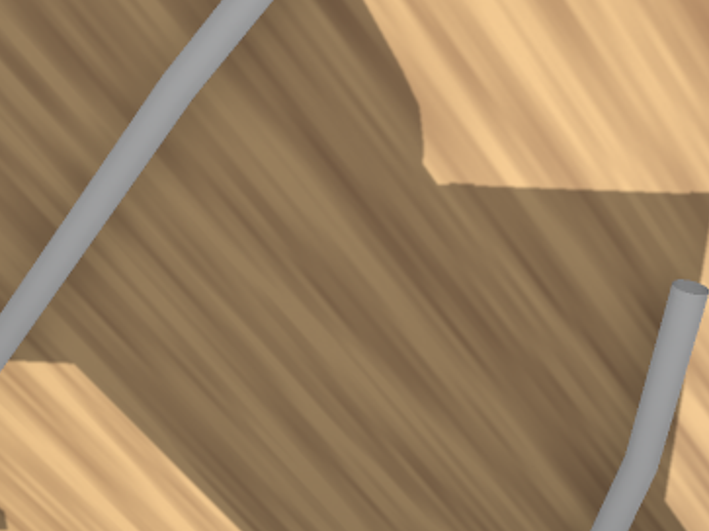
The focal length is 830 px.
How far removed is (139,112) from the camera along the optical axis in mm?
113

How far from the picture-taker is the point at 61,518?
147mm

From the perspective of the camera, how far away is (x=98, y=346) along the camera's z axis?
13.2 centimetres

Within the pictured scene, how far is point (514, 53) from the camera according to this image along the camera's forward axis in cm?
11.3
